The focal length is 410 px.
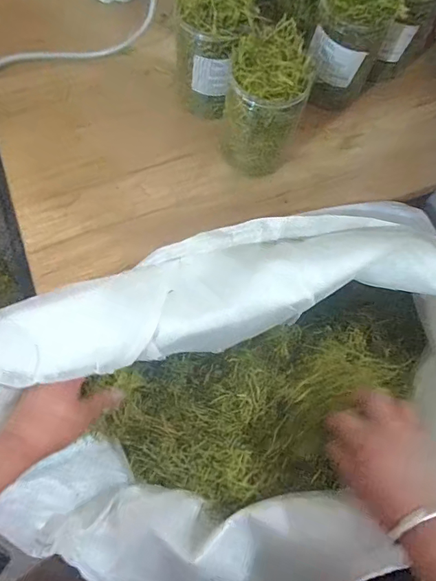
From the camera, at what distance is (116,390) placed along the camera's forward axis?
424 mm

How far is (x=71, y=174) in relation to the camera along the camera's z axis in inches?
19.13

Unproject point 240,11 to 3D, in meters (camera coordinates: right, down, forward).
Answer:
(0.022, -0.276, 0.404)

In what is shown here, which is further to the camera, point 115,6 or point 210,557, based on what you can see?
point 115,6

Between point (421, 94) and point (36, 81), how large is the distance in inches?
19.78

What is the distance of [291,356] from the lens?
501 millimetres

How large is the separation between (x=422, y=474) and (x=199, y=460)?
0.213 m

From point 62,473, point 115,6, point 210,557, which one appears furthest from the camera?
point 115,6

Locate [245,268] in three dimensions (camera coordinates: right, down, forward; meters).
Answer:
(0.027, -0.022, 0.405)

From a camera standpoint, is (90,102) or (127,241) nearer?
(127,241)

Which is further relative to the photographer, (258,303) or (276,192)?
(276,192)

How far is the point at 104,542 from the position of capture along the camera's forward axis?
1.254 feet

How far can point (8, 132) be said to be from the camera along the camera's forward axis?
19.37 inches

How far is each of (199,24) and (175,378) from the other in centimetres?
38.4

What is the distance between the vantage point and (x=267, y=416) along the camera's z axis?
45.6 cm

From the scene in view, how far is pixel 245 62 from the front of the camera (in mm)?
391

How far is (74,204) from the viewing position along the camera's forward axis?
0.473 meters

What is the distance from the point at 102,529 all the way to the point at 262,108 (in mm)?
433

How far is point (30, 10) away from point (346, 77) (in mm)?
452

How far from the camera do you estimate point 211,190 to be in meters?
0.495

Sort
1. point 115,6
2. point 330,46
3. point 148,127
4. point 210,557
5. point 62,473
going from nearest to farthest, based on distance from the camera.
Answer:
point 210,557
point 62,473
point 330,46
point 148,127
point 115,6

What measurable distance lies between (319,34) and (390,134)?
0.510 feet

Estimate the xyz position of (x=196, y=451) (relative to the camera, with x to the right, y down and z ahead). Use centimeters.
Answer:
(-2.3, 17.2, 43.7)
